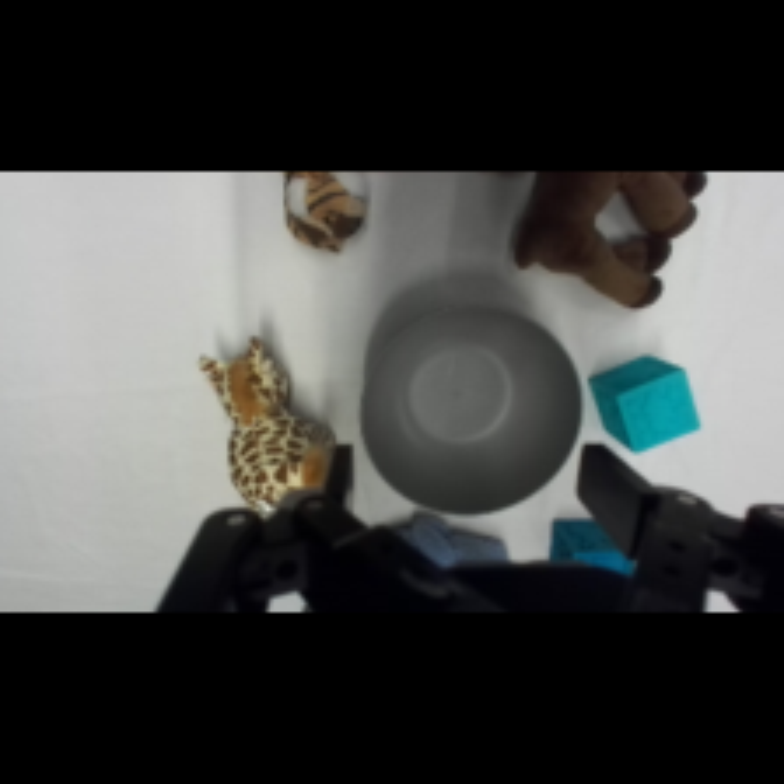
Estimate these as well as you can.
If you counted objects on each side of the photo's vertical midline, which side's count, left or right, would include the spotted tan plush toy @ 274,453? left
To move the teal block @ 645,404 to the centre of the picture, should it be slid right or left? left
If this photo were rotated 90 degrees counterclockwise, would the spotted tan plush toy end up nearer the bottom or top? bottom
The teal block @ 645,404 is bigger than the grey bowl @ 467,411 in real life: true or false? false
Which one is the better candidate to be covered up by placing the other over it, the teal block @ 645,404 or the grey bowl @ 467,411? the teal block
